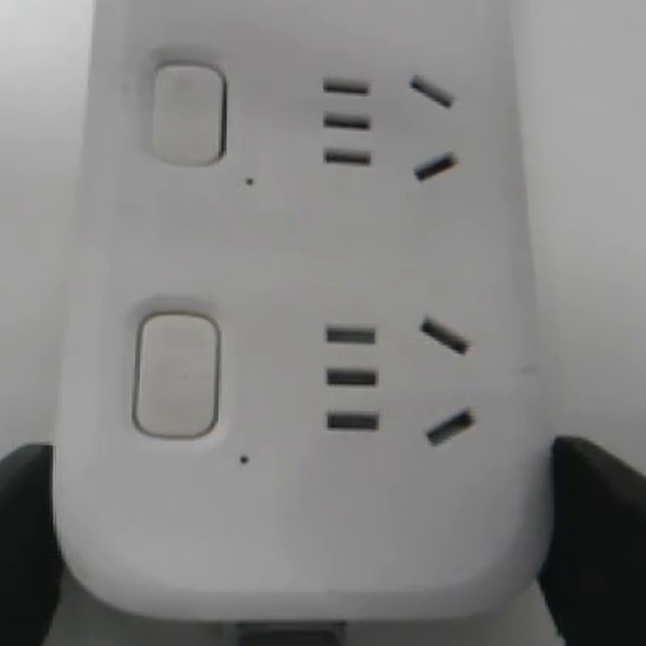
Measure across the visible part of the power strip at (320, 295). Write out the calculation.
True size ≈ 6.8 cm
Opposite edges: (73, 295), (532, 295)
Size in pixels = 532 - 73 = 459 px
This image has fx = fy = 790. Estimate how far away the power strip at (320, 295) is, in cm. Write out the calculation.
Depth = focal length * true size / size in pixels = 790 * 6.8 / 459 = 11.7 cm
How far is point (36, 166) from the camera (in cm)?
14.6
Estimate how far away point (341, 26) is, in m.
0.13
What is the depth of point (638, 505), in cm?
9.5
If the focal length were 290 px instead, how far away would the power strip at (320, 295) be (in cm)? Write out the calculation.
Depth = focal length * true size / size in pixels = 290 * 6.8 / 459 = 4.3 cm
